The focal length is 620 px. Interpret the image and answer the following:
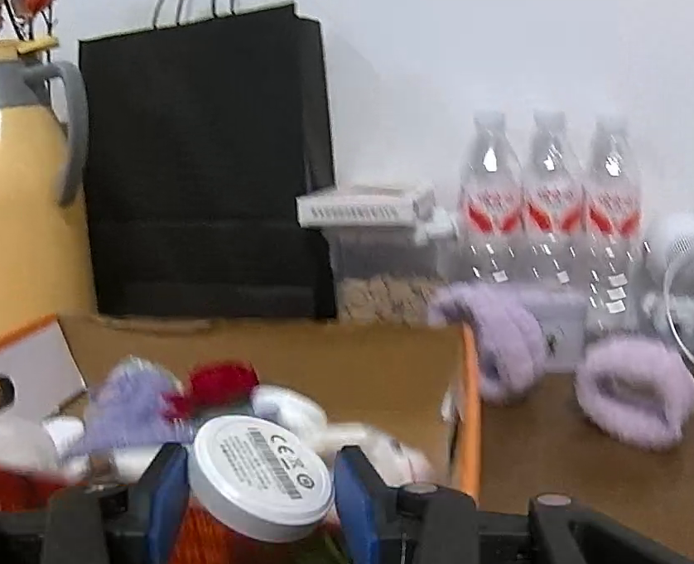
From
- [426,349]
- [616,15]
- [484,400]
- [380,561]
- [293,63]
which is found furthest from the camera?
[616,15]

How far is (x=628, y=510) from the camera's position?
0.309 metres

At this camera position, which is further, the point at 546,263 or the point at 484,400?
the point at 546,263

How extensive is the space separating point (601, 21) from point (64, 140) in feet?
1.807

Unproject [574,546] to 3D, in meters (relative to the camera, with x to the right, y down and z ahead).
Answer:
(0.033, 0.036, 0.077)

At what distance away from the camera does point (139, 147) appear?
1.939 ft

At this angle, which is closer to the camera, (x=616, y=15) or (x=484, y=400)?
(x=484, y=400)

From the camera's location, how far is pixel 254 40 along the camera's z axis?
0.532 metres

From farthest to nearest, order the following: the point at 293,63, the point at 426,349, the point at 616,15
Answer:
the point at 616,15 > the point at 293,63 > the point at 426,349

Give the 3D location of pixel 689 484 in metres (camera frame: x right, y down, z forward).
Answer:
(0.218, 0.120, 0.327)

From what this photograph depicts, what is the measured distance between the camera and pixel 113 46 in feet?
1.889

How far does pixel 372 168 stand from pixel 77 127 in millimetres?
313

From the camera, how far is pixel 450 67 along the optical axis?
0.615 metres

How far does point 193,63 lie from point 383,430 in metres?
0.384

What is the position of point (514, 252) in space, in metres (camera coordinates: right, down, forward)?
(0.167, -0.030, 0.596)

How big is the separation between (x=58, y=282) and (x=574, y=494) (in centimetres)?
44.3

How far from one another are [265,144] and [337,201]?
0.098 metres

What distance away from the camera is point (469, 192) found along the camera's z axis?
1.960 ft

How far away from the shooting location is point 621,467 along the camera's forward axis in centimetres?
35.5

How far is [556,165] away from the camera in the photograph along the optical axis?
59.2 centimetres

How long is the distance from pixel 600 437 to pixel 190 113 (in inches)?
18.03

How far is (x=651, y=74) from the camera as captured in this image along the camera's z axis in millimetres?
573

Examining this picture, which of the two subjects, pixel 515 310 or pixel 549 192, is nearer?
pixel 515 310
